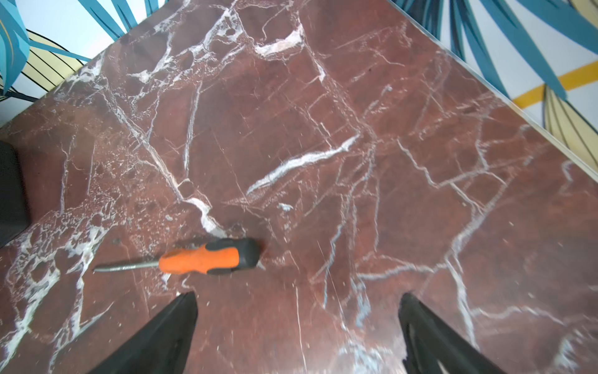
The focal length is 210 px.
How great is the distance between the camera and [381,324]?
6.91 inches

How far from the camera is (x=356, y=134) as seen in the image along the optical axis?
0.717ft

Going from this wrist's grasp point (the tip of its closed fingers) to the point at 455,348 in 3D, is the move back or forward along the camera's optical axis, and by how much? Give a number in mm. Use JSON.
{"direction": "back", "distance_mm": 32}

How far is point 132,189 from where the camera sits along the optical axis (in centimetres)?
25.6

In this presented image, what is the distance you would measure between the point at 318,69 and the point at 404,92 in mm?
97

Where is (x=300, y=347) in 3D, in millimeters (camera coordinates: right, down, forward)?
(6, 133, 183)

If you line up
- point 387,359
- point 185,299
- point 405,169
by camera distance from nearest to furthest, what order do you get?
point 185,299, point 387,359, point 405,169

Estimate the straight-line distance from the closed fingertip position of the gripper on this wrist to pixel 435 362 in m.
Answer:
0.055

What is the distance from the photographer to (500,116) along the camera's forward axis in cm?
19.5

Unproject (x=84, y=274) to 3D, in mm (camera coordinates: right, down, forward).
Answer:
(-240, 97, 240)

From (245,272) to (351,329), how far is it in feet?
0.348

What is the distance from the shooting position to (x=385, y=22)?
243 millimetres

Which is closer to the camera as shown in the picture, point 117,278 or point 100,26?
point 117,278

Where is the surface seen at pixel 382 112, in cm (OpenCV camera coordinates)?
(9.3, -6.9, 21.9)

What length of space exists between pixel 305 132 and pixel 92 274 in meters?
0.283

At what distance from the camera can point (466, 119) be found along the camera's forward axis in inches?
7.91

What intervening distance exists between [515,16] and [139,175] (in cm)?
42.6

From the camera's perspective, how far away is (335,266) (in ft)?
0.632

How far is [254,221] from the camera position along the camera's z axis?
8.53 inches

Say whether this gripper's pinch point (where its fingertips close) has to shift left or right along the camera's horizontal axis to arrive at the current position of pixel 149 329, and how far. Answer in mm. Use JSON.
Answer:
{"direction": "left", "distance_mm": 51}

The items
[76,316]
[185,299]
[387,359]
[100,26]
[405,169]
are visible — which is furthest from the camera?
[100,26]

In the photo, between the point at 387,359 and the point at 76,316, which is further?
the point at 76,316

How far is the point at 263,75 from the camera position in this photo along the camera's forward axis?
25.9 centimetres

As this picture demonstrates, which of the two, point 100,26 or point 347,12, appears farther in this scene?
point 100,26

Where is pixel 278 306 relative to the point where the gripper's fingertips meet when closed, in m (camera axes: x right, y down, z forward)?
(-0.015, 0.055, 0.098)

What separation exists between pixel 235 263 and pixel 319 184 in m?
0.104
